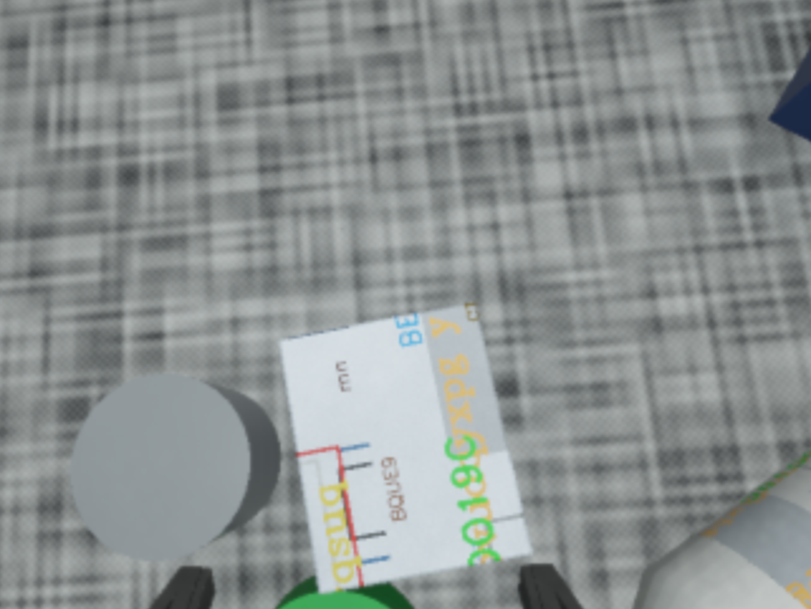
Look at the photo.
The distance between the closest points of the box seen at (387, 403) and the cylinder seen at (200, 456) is 0.5 inches.
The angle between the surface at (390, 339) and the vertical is 90 degrees.
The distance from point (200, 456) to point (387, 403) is 2.1 inches.
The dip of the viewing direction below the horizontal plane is 77 degrees.
